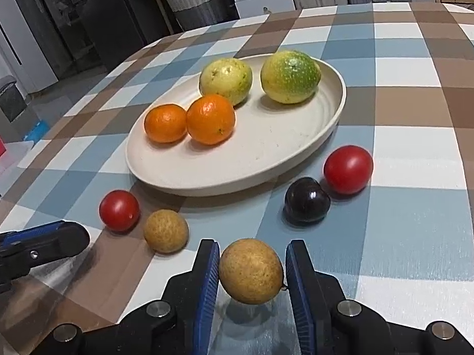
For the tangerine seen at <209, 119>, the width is forty millimetres.
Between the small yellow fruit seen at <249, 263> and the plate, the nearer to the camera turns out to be the small yellow fruit.
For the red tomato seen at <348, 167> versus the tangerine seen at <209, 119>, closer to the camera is the red tomato.
